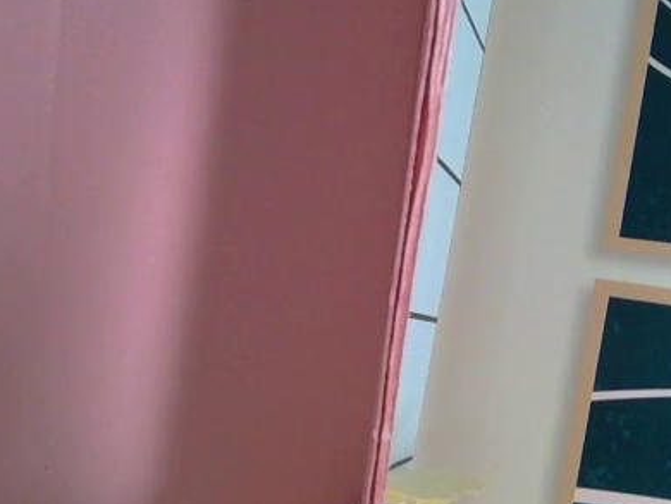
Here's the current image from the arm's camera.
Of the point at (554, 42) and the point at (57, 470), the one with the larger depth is the point at (554, 42).
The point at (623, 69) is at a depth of 0.502m.
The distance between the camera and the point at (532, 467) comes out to 0.483m.
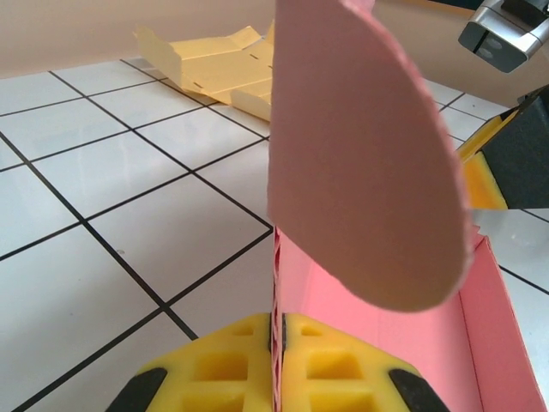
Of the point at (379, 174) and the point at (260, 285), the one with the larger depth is the point at (260, 285).
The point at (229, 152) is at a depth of 0.342m.
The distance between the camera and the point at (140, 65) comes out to 0.492m.
